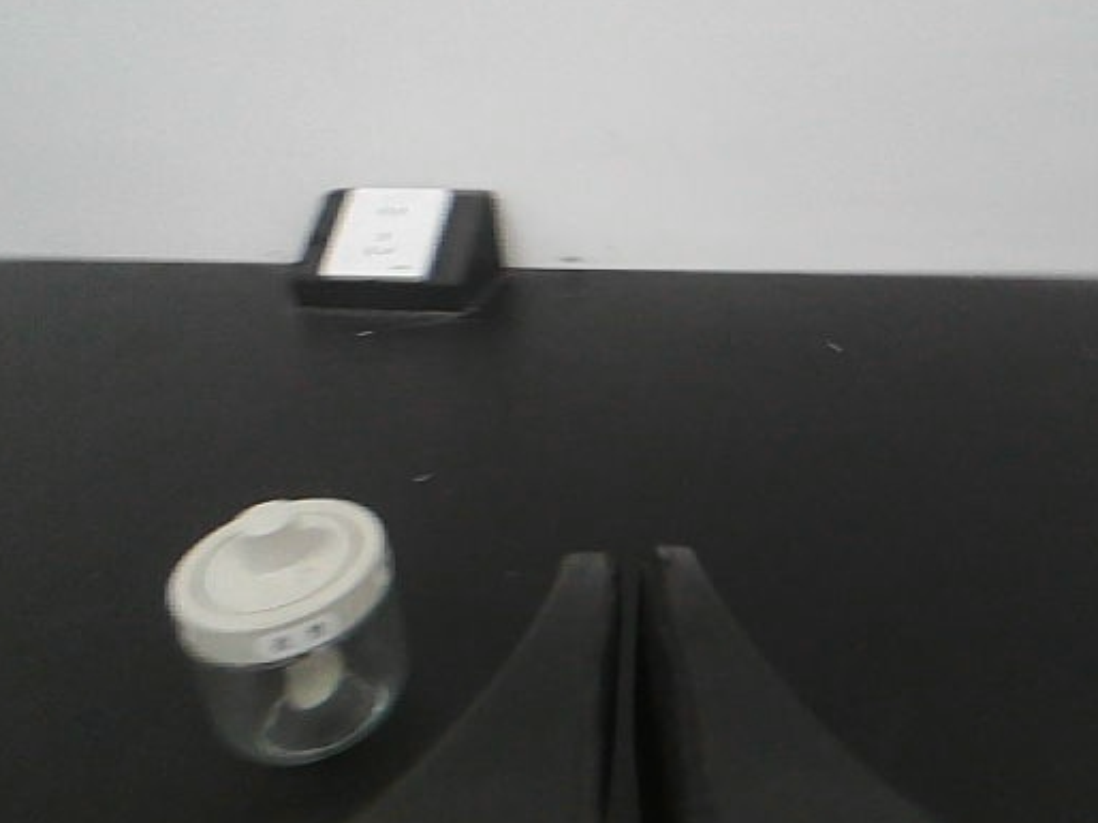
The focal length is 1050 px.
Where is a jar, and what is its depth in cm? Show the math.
Pixel: (283, 608)
Edges: (256, 508), (337, 751)
Apparent span = sqrt((337 - 256)^2 + (751 - 508)^2) = 256 px
Real span: about 10.4 cm
Distance = focal length * real span / apparent span = 1050 * 10.4 / 256 = 42.7 cm
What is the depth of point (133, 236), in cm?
95.6
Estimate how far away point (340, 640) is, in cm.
40.1
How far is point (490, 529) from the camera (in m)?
0.561
